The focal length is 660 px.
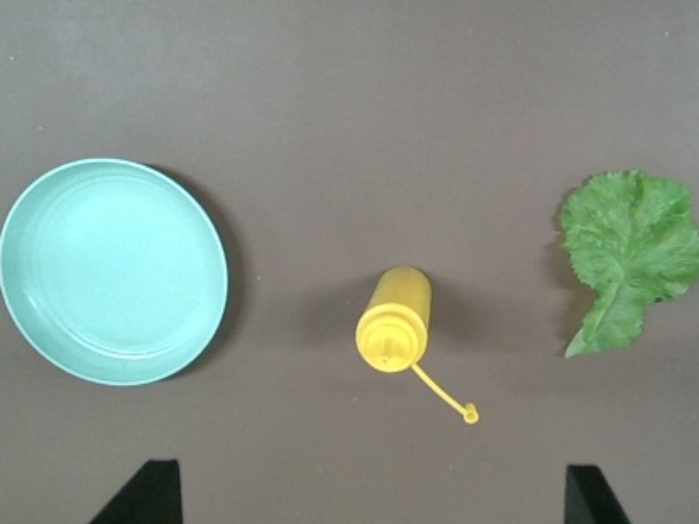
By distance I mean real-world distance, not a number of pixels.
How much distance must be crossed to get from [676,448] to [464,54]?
1.304 ft

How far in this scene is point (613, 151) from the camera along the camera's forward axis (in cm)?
52.4

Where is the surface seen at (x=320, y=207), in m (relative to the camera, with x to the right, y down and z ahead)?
(-0.023, -0.048, 0.569)

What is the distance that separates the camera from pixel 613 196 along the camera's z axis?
20.65 inches

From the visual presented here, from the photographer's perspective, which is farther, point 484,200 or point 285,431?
point 285,431

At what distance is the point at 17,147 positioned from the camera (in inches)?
23.54

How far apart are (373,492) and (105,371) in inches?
10.45

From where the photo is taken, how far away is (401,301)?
454 millimetres

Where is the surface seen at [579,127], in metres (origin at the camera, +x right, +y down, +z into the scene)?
(0.191, -0.112, 0.524)

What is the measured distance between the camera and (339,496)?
62.3 cm

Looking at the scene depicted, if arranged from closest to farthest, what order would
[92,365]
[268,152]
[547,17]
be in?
[547,17]
[268,152]
[92,365]

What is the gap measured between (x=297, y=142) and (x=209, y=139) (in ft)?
0.249

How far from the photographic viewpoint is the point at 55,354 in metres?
0.609

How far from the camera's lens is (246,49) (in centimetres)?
55.1

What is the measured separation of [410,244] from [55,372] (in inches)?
13.82

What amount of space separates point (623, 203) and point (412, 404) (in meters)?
0.257

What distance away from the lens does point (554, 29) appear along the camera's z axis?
511 mm

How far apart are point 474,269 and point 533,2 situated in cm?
22.7

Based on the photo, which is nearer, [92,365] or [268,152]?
[268,152]

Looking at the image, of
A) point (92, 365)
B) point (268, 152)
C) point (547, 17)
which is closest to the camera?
point (547, 17)

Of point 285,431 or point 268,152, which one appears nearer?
point 268,152

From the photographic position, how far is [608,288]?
531 millimetres

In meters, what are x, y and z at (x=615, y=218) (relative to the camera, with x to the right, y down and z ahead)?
(0.222, -0.036, 0.525)
